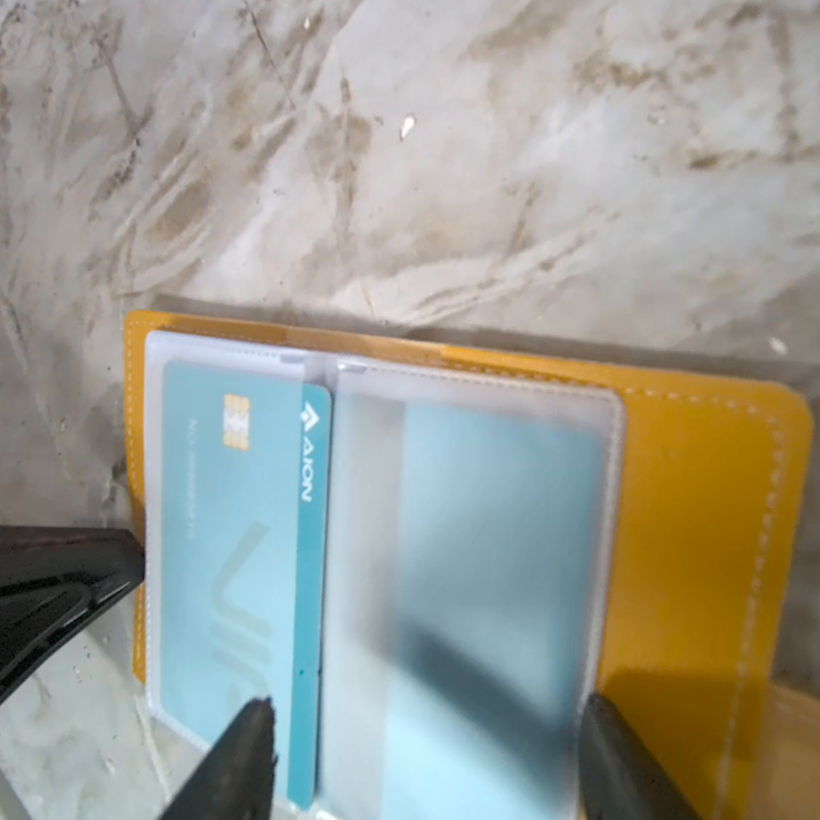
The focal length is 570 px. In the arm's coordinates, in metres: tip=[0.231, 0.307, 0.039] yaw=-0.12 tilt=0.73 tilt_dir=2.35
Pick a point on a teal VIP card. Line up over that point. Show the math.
Teal VIP card: pixel (230, 561)
Spot straight below the gripper: (453, 698)
Gap right in the image ≈ -0.056 m
Gap up in the image ≈ 0.015 m
Image right, in the arm's axes = (cos(yaw), sin(yaw)) = (cos(-0.12), sin(-0.12)) = (0.993, -0.120)
Image up, in the arm's axes = (-sin(yaw), cos(yaw)) = (0.120, 0.993)
Move = gap right × image right + gap up × image up = -0.056 × (0.993, -0.120) + 0.015 × (0.120, 0.993) = (-0.054, 0.022) m
New position = tip + move = (0.231, 0.307) + (-0.054, 0.022) = (0.177, 0.329) m
Length of the move = √((-0.054)² + 0.022²) = 0.058 m
Lined up to begin with (within 0.02 m)? 0.058 ≥ 0.02, so no
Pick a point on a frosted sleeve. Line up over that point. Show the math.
Frosted sleeve: pixel (460, 561)
Spot straight below the gripper: (453, 698)
Gap right in the image ≈ 0.002 m
Gap up in the image ≈ 0.023 m
Image right, in the arm's axes = (cos(yaw), sin(yaw)) = (cos(-0.12), sin(-0.12)) = (0.993, -0.120)
Image up, in the arm's axes = (-sin(yaw), cos(yaw)) = (0.120, 0.993)
Move = gap right × image right + gap up × image up = 0.002 × (0.993, -0.120) + 0.023 × (0.120, 0.993) = (0.005, 0.023) m
New position = tip + move = (0.231, 0.307) + (0.005, 0.023) = (0.236, 0.330) m
Length of the move = √(0.005² + 0.023²) = 0.024 m
Lined up to begin with (within 0.02 m)? 0.024 ≥ 0.02, so no
